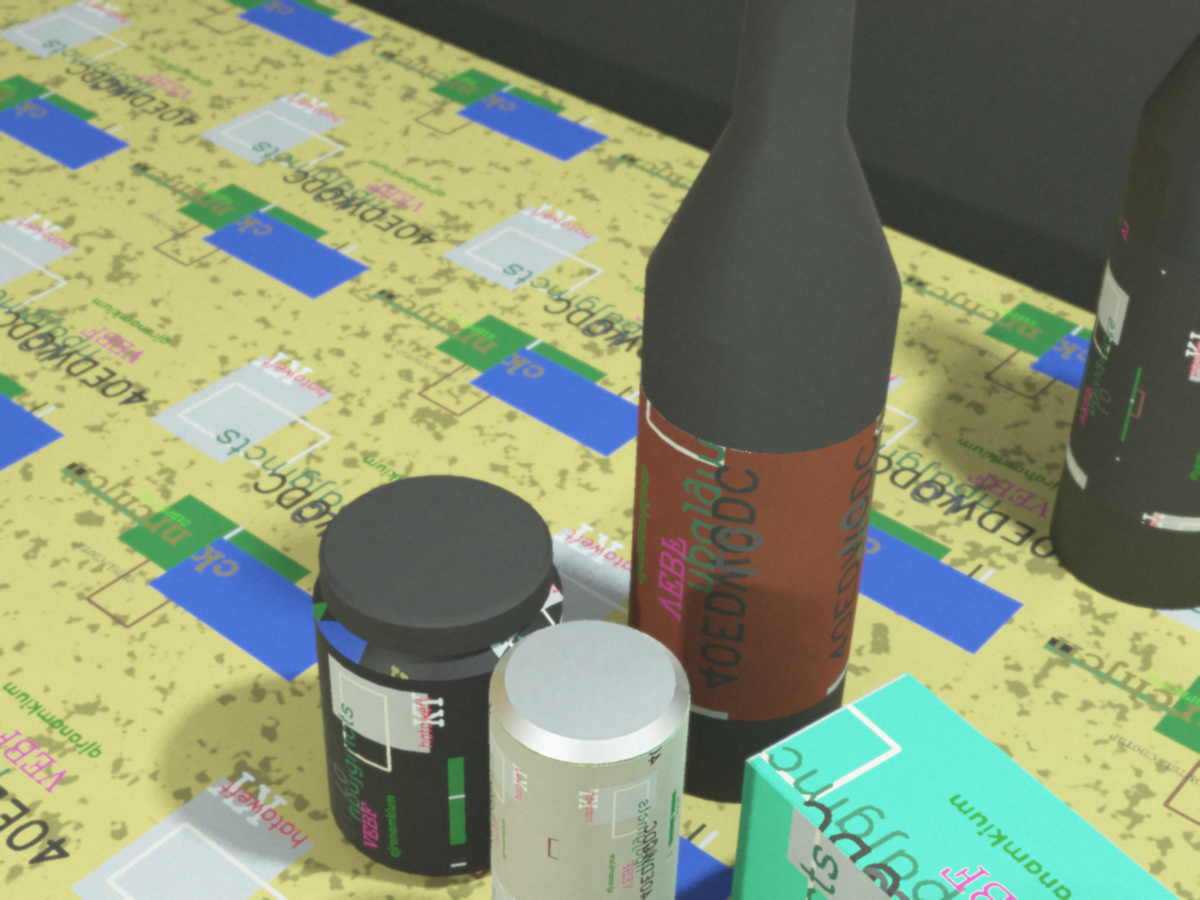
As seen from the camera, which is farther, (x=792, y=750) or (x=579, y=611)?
(x=579, y=611)

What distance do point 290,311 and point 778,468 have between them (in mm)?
380

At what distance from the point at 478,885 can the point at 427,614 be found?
11.4 centimetres

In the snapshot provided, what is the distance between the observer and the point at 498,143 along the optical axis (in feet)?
3.304

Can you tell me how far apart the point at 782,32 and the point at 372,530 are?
0.638 feet

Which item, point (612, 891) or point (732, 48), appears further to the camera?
point (732, 48)

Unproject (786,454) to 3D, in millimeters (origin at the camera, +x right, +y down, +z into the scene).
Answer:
(54, 1, 554)

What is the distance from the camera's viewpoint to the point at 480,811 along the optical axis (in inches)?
23.40

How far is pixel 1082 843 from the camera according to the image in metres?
0.530

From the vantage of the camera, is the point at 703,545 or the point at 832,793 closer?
the point at 832,793

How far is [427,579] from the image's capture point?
0.561 metres

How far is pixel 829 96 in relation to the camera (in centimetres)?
51.1

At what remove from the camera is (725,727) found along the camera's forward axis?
2.044ft

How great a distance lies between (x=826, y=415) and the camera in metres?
0.549

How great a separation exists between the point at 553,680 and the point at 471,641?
0.195 ft

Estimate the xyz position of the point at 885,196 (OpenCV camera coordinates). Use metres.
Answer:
(0.176, -0.156, 1.172)

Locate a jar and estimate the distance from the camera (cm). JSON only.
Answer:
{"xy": [423, 660], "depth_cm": 55.6}

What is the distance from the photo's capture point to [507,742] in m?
0.493
